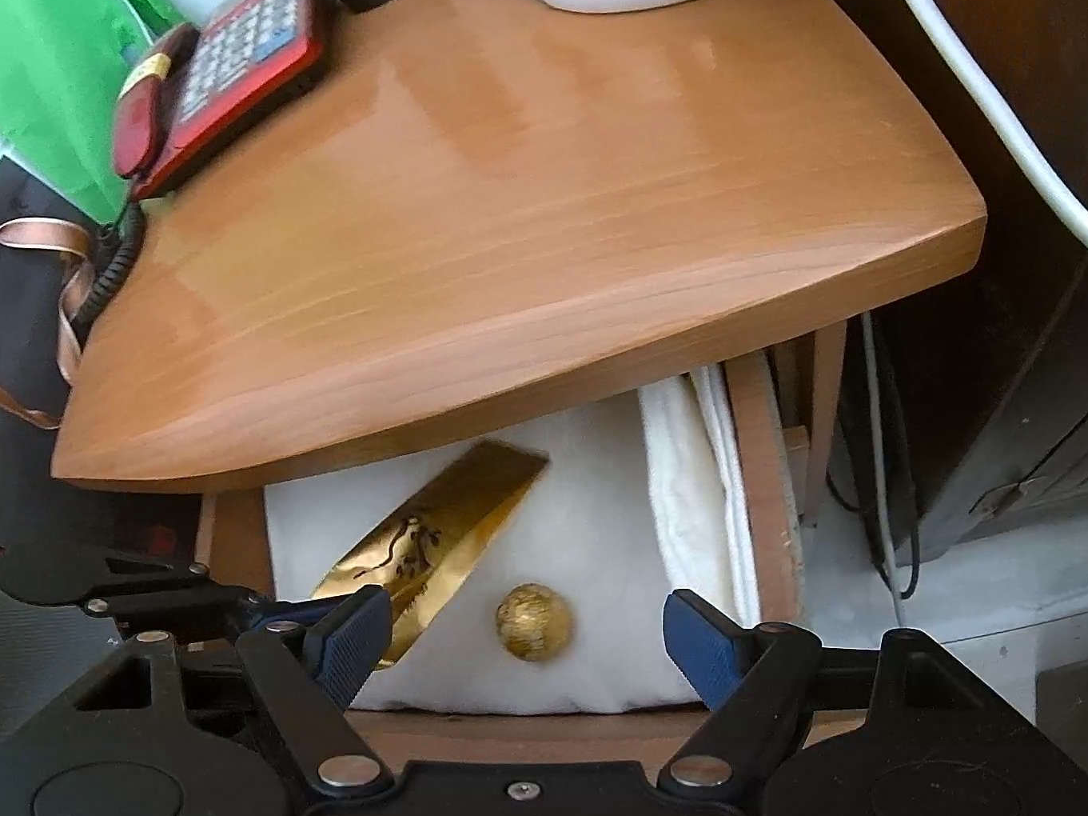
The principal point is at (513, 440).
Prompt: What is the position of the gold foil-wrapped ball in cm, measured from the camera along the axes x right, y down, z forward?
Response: (0.2, 8.2, 28.0)

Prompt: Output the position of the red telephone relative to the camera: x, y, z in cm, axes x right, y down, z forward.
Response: (-18.3, -24.0, 28.6)

